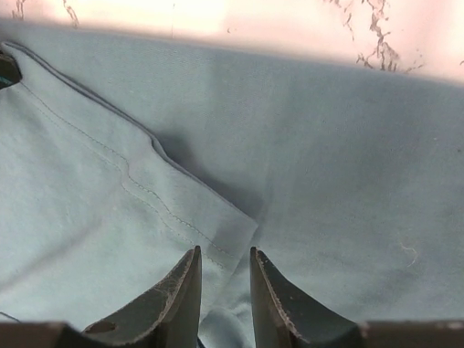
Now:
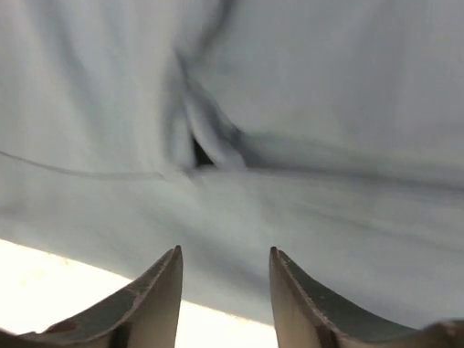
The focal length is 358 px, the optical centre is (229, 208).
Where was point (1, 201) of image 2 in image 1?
hidden
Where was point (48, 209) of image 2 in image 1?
out of view
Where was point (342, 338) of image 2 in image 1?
on the gripper
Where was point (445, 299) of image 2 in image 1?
out of view
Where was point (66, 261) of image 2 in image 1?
out of view
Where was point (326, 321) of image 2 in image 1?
on the gripper
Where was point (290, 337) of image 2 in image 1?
on the gripper
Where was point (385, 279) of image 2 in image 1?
out of view
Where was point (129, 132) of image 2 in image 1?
hidden
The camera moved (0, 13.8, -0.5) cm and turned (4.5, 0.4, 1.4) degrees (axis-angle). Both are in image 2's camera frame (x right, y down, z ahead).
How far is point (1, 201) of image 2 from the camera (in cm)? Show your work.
Match in image 1: hidden, so can't triangulate
Estimated depth ≈ 28.9 cm
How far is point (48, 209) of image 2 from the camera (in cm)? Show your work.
Match in image 1: out of view, so can't triangulate
Estimated depth ≈ 27.2 cm
